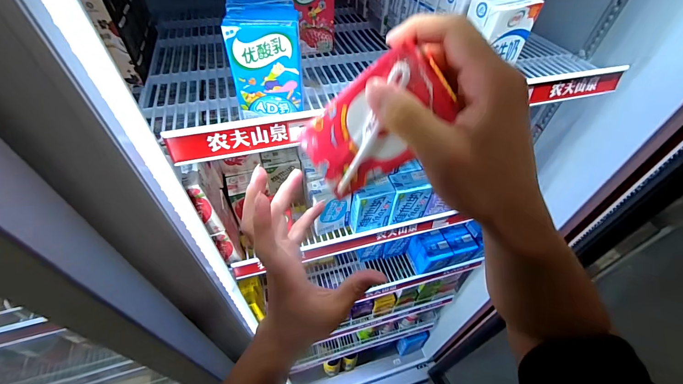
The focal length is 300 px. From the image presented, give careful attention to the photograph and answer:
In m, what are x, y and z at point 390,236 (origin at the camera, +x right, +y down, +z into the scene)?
(0.090, 0.082, 0.552)

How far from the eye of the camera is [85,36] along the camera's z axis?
0.634 feet

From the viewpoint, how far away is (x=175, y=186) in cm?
30.9

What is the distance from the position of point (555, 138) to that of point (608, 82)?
0.134m

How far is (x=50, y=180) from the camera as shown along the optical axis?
0.212 meters

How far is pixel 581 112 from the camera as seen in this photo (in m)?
0.496

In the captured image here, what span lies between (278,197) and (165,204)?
103 mm

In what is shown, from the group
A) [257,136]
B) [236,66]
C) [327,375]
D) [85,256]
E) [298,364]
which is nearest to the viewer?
[85,256]

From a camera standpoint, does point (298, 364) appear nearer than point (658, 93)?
No

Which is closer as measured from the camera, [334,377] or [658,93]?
[658,93]

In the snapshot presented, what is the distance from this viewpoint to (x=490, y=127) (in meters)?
0.163

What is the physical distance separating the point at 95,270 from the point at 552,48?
65.6 cm

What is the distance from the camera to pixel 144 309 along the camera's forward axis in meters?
0.298

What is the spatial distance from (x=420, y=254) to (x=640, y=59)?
0.499 meters

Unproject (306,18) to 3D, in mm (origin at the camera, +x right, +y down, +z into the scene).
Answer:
(-49, -241, 421)

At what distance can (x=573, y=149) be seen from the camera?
0.519 meters

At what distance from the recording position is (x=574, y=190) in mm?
529

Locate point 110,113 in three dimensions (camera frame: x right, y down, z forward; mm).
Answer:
(-162, -55, 212)

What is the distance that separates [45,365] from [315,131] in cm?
74.6

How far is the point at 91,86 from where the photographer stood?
0.636 feet

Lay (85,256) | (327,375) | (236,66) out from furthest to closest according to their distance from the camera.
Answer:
(327,375)
(236,66)
(85,256)

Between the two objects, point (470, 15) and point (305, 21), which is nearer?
point (470, 15)
